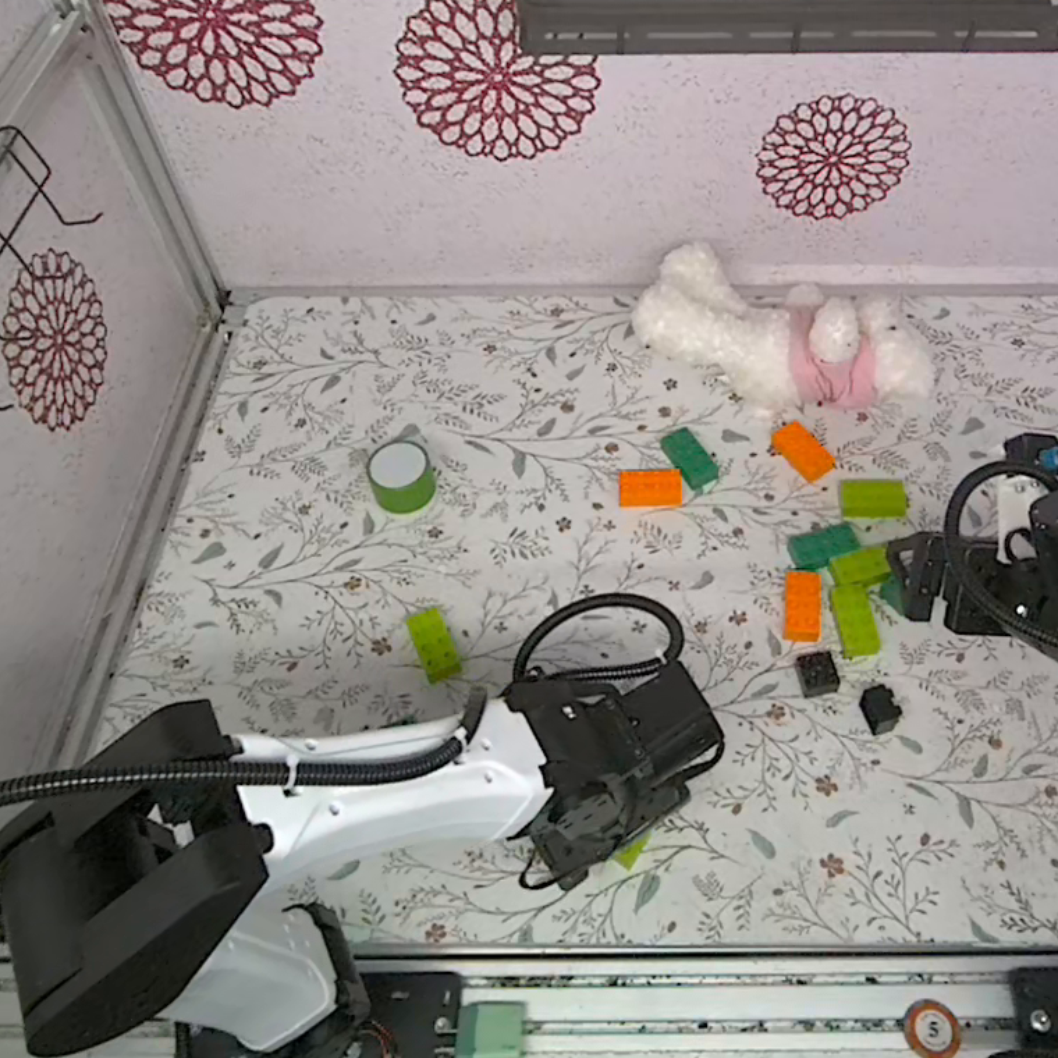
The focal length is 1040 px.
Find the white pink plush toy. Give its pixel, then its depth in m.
(802, 350), 1.047 m
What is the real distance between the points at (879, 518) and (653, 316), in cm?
30.5
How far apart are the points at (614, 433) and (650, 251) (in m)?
0.244
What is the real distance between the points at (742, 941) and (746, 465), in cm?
45.1
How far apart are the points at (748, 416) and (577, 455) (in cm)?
19.0
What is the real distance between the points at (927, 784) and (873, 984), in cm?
16.0
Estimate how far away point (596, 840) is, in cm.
72.2
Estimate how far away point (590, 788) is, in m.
0.599
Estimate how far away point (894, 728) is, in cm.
90.1
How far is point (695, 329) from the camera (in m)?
1.055
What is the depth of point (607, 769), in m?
0.606
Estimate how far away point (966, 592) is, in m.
0.731
